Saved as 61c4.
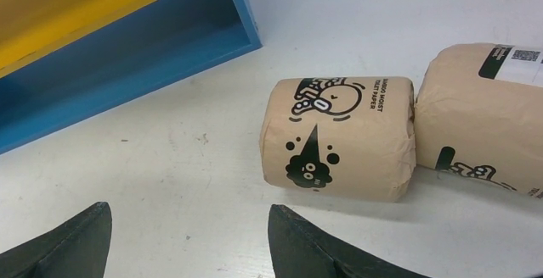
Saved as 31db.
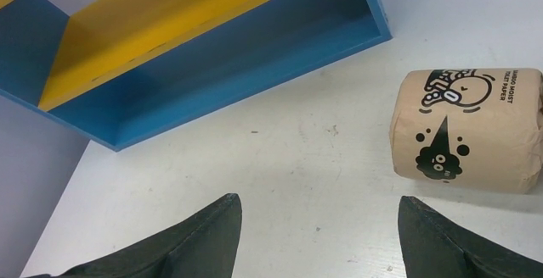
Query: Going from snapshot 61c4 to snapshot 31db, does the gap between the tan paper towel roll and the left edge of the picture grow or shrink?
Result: grow
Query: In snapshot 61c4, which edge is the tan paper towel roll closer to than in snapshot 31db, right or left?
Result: left
